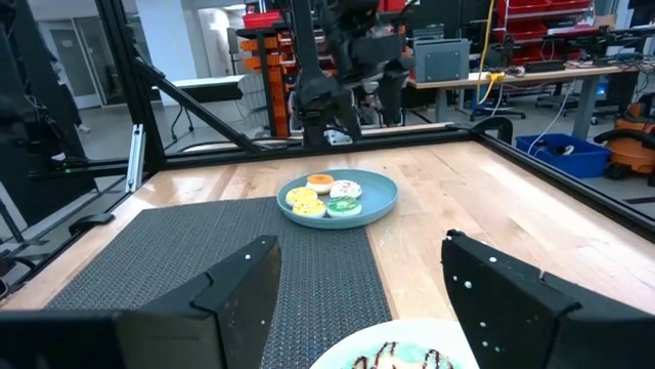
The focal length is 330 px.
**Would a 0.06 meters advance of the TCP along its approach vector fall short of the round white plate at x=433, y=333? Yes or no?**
yes

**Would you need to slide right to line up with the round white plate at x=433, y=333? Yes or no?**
yes

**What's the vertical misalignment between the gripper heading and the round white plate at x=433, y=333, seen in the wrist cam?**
down: 0.134 meters

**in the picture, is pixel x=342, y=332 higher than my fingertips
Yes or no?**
no

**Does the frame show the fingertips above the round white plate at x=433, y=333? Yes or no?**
yes

